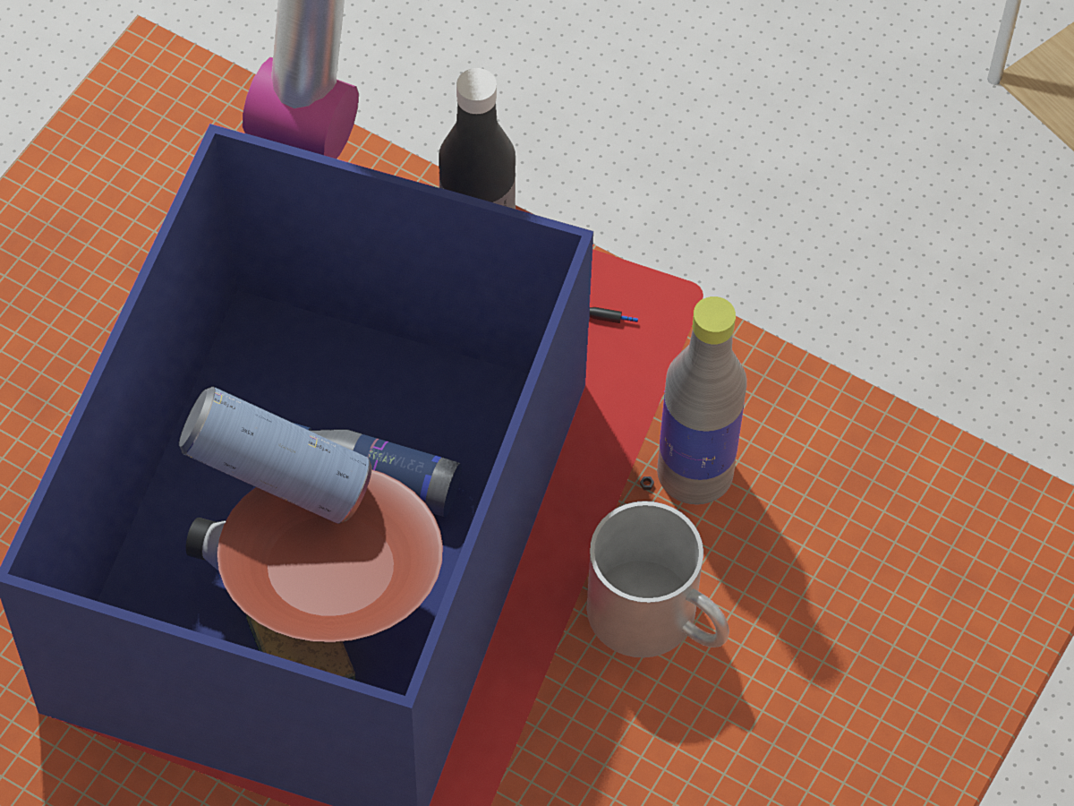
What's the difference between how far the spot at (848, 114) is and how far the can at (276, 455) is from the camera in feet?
4.6 ft

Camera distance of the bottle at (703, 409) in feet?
7.0 ft

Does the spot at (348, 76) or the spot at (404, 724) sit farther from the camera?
The spot at (348, 76)

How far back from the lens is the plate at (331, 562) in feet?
7.0 ft

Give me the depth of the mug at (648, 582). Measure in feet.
7.3 ft

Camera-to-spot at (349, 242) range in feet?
7.3 ft

